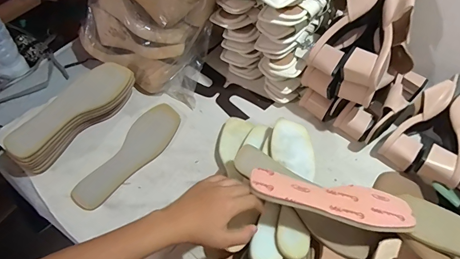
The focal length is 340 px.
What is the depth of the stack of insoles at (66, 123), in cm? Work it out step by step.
Endpoints: (13, 161), (129, 69)
Physical span: about 27.9 cm
Apparent span = sqrt((129 - 13)^2 + (161 - 69)^2) = 148 px
Depth = focal length * physical span / apparent span = 340 * 27.9 / 148 = 64.1 cm
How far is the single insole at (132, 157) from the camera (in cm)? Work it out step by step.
Endpoints: (173, 109), (81, 208)
Physical span: about 25.4 cm
Apparent span = sqrt((173 - 81)^2 + (208 - 109)^2) = 135 px
Depth = focal length * physical span / apparent span = 340 * 25.4 / 135 = 64.0 cm
